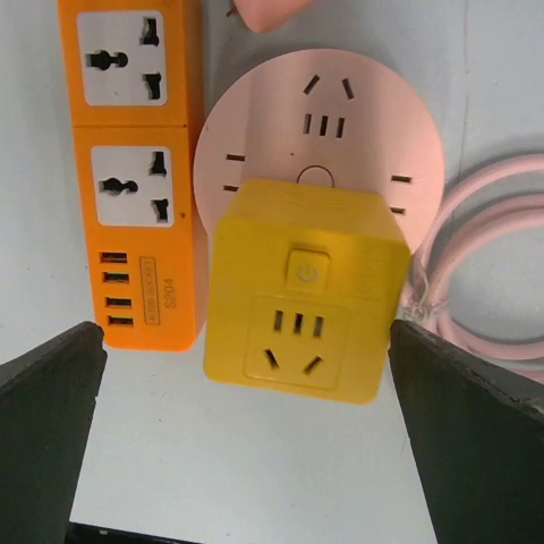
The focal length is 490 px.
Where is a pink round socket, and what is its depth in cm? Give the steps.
Location: (330, 91)
Edges: (199, 137), (443, 155)
Size in pixels = sqrt((443 - 199)^2 + (155 - 137)^2) = 245 px
Real size: about 9.6 cm
Depth = focal length * real size / size in pixels = 490 * 9.6 / 245 = 19.2 cm
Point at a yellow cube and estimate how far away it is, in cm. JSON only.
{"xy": [302, 289], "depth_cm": 15.3}
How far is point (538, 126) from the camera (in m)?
0.205
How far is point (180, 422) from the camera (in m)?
0.287
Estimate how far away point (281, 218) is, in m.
0.155
